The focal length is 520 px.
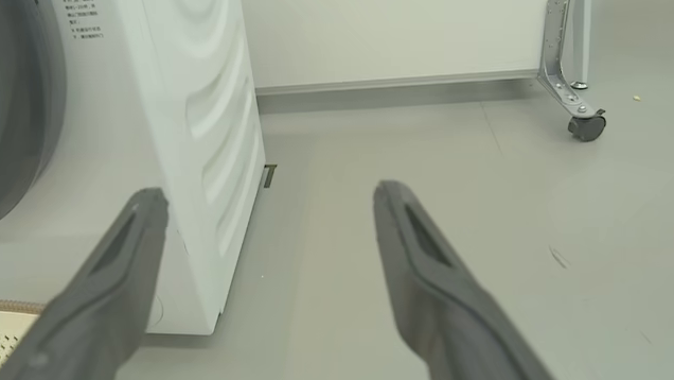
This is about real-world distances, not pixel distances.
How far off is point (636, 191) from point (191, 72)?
731 millimetres

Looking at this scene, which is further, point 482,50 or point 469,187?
point 482,50

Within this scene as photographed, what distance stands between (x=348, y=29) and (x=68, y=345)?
107.9 cm

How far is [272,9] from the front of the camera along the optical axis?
1.055 m

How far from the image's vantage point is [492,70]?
1.154m

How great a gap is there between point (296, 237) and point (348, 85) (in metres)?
0.451

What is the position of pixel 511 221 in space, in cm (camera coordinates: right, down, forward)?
(26.6, 4.6, 86.0)

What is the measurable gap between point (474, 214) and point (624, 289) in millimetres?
226

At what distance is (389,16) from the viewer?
3.523ft

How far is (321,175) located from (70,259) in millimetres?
498

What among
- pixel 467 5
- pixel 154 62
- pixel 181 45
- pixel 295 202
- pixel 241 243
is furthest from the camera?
pixel 467 5

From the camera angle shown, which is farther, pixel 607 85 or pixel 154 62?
pixel 607 85

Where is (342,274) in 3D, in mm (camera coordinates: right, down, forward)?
(5, 119, 778)

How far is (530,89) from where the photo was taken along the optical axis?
4.009ft

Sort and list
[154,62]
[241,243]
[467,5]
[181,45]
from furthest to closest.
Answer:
[467,5]
[241,243]
[181,45]
[154,62]

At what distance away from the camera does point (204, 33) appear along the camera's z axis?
2.022 feet

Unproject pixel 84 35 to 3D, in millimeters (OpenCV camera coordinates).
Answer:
(-221, -134, 424)

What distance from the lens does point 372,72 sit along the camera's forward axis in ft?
3.764

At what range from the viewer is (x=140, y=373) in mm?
656

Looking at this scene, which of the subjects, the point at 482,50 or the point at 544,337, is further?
the point at 482,50

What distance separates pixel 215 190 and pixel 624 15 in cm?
142.4

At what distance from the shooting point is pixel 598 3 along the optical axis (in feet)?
5.462

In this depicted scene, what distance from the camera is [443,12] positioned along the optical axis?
1074 millimetres
